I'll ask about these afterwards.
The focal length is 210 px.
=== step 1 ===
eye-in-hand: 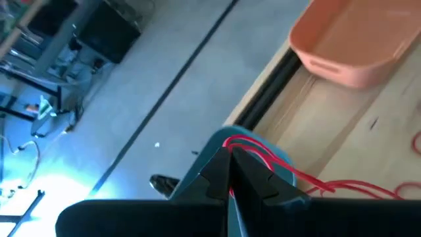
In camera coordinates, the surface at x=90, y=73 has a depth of 275.5 cm.
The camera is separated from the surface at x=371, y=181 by 20.1 cm.
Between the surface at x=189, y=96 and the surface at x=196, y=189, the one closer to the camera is the surface at x=196, y=189.
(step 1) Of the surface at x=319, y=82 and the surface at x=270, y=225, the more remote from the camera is the surface at x=319, y=82.
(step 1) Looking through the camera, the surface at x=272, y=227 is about 5.3 cm away.
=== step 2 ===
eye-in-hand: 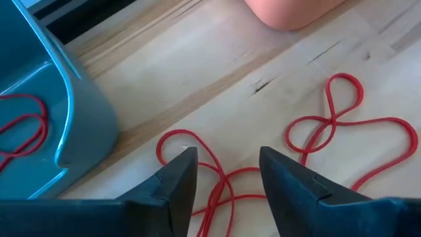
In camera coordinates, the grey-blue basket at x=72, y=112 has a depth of 8.2 cm.
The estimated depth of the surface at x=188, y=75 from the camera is 14.4 cm.
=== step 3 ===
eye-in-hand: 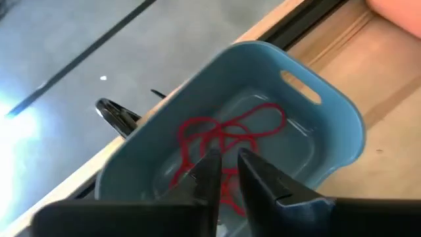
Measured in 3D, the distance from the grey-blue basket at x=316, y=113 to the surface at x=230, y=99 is 7.0 cm.
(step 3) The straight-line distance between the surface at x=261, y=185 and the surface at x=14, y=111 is 203.8 cm.
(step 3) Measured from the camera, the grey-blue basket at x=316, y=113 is 14.8 cm away.
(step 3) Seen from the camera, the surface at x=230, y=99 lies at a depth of 18.7 cm.
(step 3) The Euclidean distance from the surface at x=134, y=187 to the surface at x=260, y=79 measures 13.0 cm.
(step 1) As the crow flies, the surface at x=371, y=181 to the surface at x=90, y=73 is 315.8 cm.
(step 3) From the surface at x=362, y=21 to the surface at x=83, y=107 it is 151.5 cm.
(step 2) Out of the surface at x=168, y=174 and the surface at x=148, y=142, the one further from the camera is the surface at x=148, y=142.
